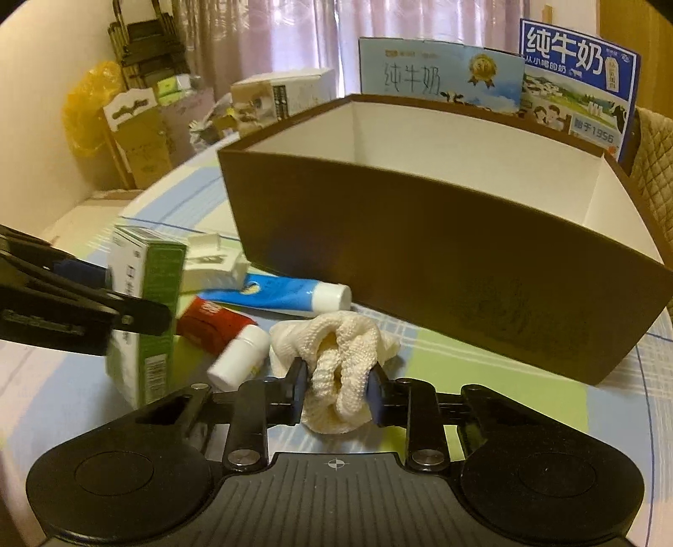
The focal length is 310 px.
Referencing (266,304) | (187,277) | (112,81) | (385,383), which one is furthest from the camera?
(112,81)

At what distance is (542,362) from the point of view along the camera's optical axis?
19.2cm

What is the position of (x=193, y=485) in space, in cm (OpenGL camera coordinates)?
(-2.6, -3.6, -4.6)

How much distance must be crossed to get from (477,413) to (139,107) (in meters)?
1.717

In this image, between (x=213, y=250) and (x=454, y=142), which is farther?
(x=454, y=142)

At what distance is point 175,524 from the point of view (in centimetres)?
3.6

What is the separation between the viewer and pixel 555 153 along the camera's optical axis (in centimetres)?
27.9

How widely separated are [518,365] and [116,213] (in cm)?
140.9

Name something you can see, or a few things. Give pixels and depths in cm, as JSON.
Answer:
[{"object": "bunched cream knitted cloth", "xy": [337, 358], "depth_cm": 13.5}, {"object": "white cap", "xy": [254, 342], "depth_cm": 20.4}]

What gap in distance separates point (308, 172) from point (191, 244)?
0.510 ft

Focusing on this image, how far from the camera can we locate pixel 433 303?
0.213m

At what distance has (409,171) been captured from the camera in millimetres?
405

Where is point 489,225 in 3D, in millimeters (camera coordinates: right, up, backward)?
(83, 36, -153)

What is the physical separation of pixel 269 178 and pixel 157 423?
0.185 metres

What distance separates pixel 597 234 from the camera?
0.389ft

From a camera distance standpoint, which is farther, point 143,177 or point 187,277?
point 143,177

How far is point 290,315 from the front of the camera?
0.251 m

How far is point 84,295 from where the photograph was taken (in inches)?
3.83
